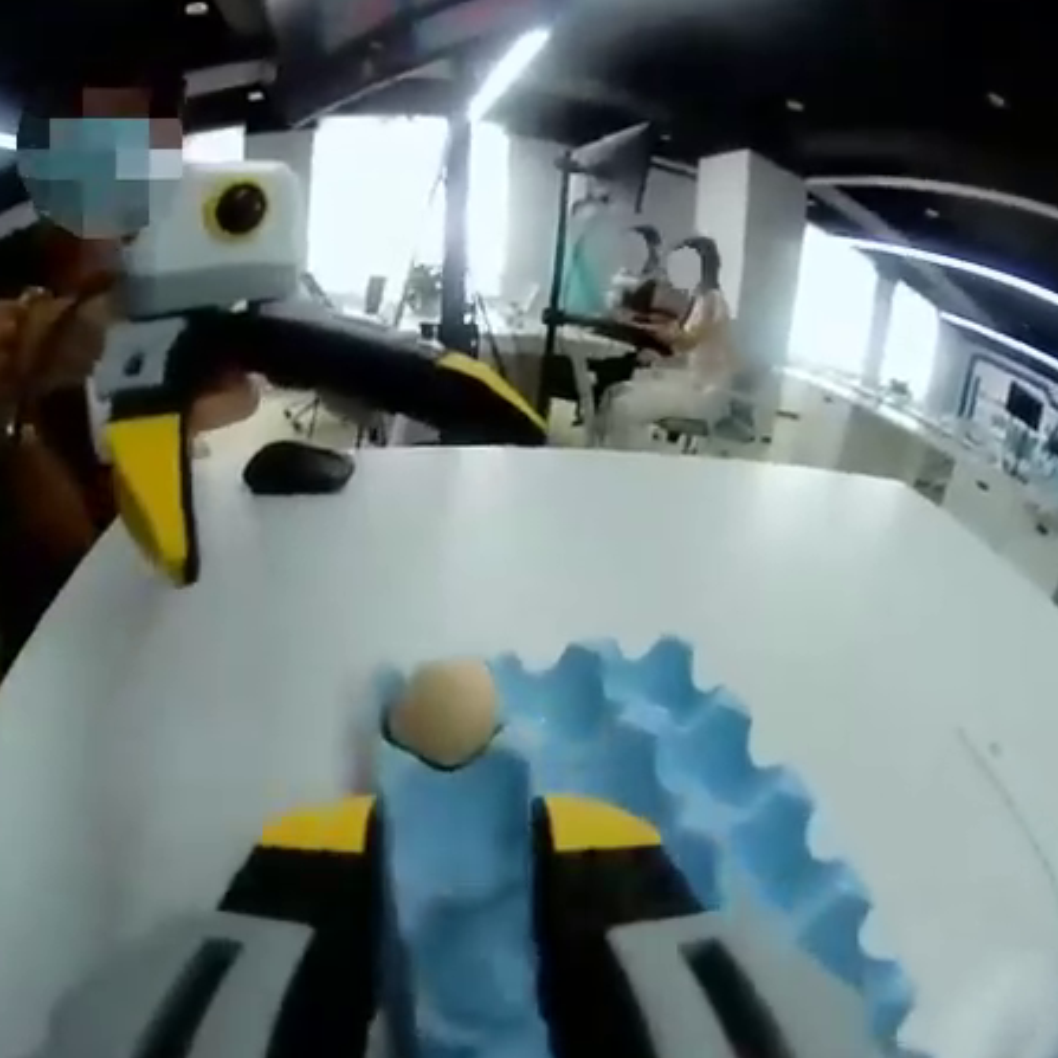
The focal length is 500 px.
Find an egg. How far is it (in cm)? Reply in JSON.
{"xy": [448, 711], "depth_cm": 15.7}
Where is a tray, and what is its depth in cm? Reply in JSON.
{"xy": [689, 739], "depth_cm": 17.5}
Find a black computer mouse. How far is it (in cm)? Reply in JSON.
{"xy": [299, 469], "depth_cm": 39.4}
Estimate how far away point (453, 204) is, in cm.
52.9
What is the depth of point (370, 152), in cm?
291.8
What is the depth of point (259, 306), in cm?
16.6
